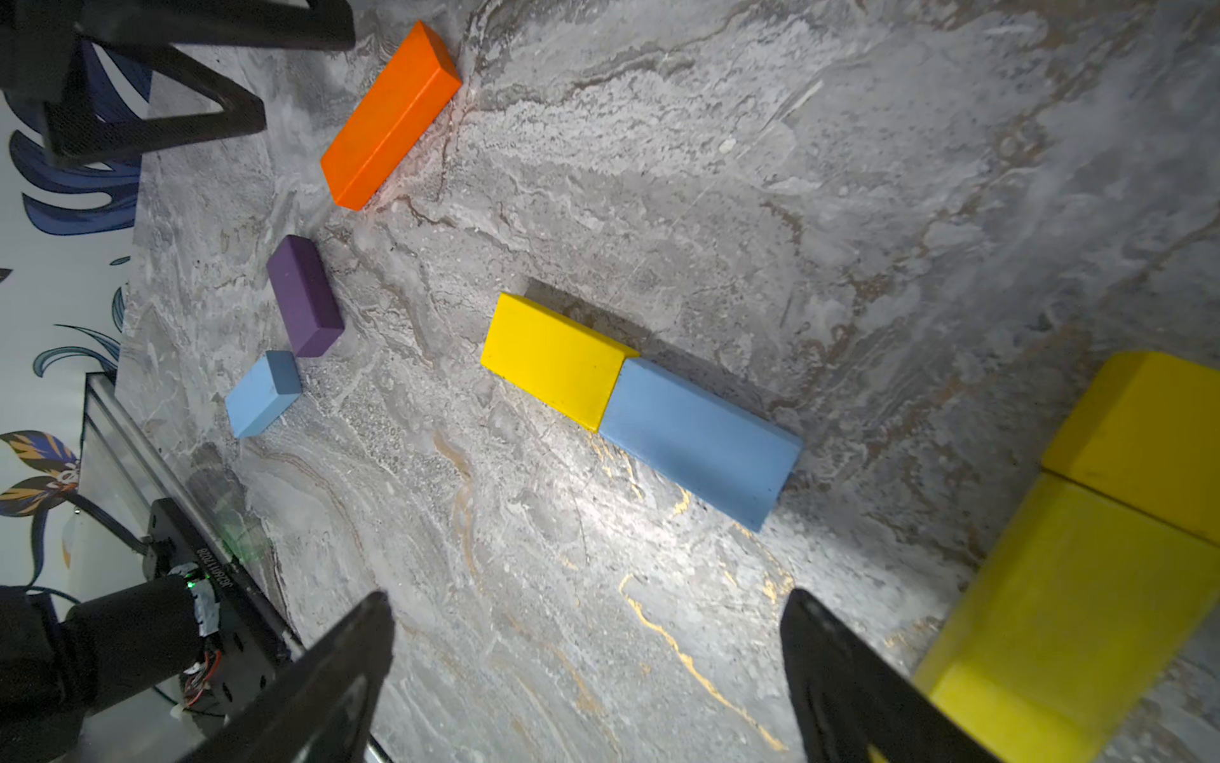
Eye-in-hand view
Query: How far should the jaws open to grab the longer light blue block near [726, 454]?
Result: 0.029 meters
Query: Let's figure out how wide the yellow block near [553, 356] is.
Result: 0.031 meters
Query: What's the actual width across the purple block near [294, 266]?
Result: 0.031 meters
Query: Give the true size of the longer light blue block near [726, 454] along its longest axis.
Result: 0.060 meters
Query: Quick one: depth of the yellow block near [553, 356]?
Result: 0.161 meters
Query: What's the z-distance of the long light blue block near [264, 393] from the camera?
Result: 0.261 meters
